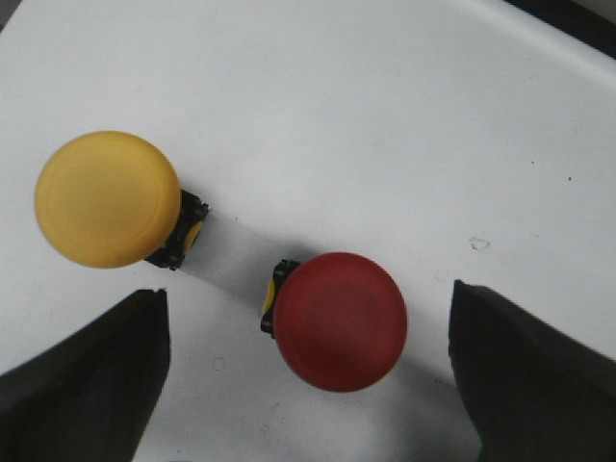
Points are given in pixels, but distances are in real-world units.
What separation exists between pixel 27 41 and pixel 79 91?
32 millimetres

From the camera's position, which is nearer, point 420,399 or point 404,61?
point 420,399

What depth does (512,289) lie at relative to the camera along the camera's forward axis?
219 mm

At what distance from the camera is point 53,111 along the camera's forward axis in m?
0.206

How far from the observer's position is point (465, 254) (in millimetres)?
219

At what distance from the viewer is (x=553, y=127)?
0.232 meters

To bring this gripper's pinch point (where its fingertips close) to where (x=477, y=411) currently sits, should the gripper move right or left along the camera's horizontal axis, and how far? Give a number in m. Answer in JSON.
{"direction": "right", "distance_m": 0.037}

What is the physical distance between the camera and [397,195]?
0.718 feet

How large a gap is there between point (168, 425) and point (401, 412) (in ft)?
0.321

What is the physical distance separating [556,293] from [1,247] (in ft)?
0.796

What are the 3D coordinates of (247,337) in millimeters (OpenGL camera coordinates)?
(-26, -54, -203)

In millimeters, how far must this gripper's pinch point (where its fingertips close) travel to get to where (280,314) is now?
20

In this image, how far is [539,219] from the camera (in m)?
0.225

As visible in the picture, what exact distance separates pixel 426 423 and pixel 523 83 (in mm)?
165

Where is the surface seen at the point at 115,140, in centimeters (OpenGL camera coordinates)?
(-5.4, 2.0, -13.3)

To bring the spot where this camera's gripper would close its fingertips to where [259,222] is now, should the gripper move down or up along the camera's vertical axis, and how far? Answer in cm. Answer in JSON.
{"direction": "up", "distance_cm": 2.8}

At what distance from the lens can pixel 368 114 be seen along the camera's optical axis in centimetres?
22.3

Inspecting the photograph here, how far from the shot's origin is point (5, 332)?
0.192 m

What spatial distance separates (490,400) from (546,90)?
18.6 centimetres

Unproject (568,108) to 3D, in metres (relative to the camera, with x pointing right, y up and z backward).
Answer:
(0.127, 0.050, -0.234)

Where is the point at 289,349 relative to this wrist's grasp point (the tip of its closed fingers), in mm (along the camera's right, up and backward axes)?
(-5, -6, -16)

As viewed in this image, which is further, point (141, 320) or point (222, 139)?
point (222, 139)

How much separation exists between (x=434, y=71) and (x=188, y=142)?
12.1 cm

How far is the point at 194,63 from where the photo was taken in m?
0.217

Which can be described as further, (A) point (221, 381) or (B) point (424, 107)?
(B) point (424, 107)

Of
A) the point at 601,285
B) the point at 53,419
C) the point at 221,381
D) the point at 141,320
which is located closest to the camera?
the point at 53,419

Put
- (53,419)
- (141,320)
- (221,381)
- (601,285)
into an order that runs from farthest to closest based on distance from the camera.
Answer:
(601,285)
(221,381)
(141,320)
(53,419)
